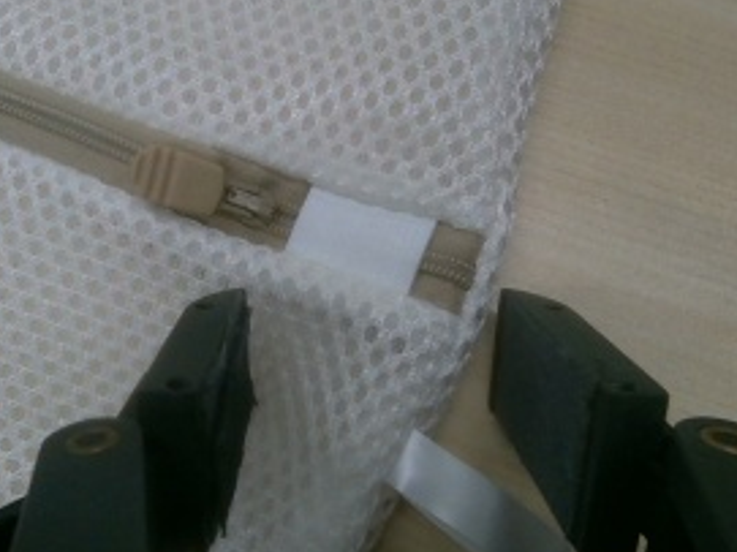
Is pixel column 618, row 534 nearer to the camera than pixel column 390, row 227, or the other way round?
A. pixel column 390, row 227
B. pixel column 618, row 534

B. pixel column 618, row 534

If I drew a straight line from the small grey label at column 477, row 509 to pixel column 493, row 537, how long would it be? (in mm)

5mm

I wonder if pixel column 547, row 172 is further away from the camera than pixel column 281, row 387.
A. No
B. Yes

B. Yes

Need to know the nearer one: pixel column 689, row 469 or the small grey label at column 477, row 509.
A. the small grey label at column 477, row 509
B. pixel column 689, row 469

B. pixel column 689, row 469

Distance of pixel column 390, row 227 relative to pixel column 281, row 387?
A. 18mm
B. 33mm

B. 33mm

the depth at pixel column 493, row 537?
A. 450mm
B. 95mm
C. 207mm
D. 44mm

B. 95mm

Let me know whether pixel column 107, row 53 is farther from the camera than 200mm.
A. Yes
B. No

B. No

